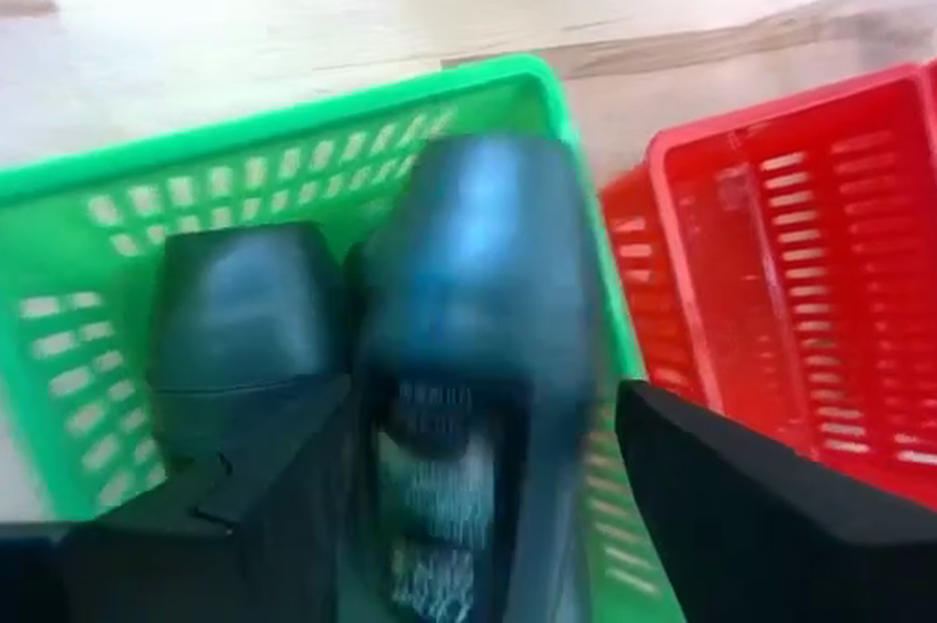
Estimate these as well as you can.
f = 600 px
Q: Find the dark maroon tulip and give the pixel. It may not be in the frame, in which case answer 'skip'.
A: skip
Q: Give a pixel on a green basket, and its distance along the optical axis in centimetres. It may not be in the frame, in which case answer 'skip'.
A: (x=211, y=147), 10.2 cm
